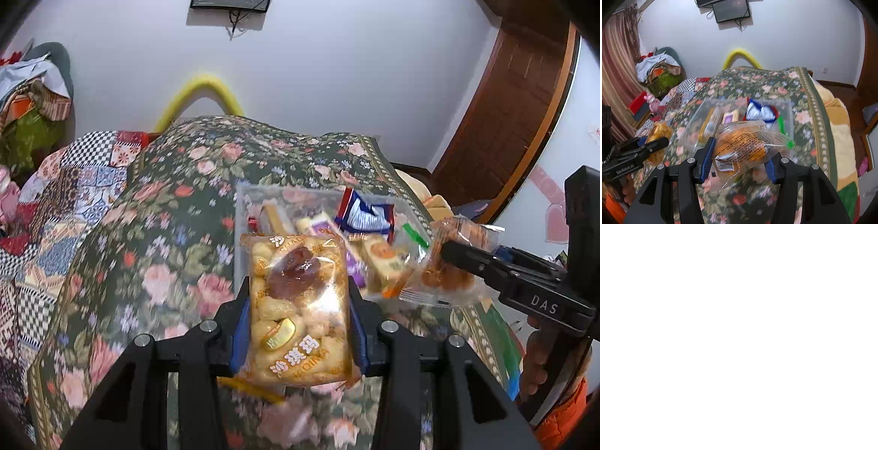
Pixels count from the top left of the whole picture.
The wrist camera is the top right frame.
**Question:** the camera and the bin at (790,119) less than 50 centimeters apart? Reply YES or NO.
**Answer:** YES

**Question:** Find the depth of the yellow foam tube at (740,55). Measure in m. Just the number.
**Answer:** 1.21

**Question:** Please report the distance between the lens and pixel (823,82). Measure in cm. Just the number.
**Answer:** 119

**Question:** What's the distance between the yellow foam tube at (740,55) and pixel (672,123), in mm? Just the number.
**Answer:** 1190

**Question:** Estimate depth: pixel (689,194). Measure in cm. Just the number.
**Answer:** 4

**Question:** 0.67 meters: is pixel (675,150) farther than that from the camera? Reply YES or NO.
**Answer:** NO

